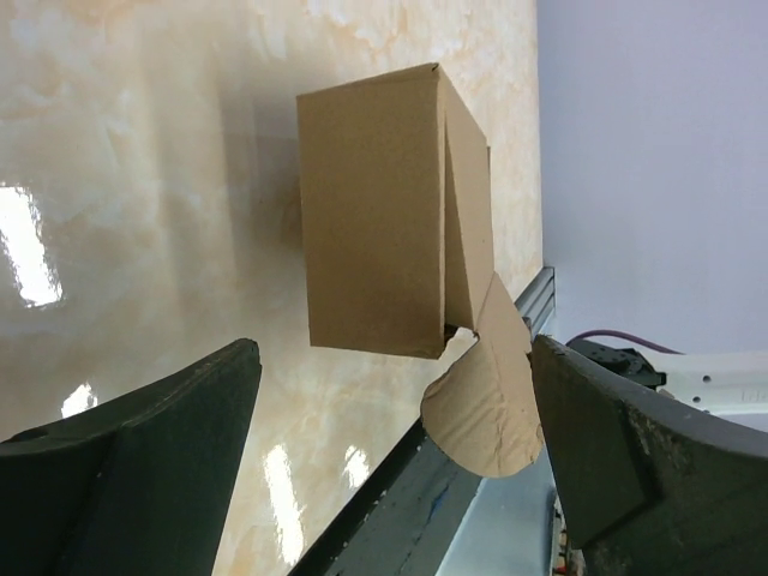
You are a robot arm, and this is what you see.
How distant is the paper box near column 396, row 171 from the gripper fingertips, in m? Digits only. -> 0.059
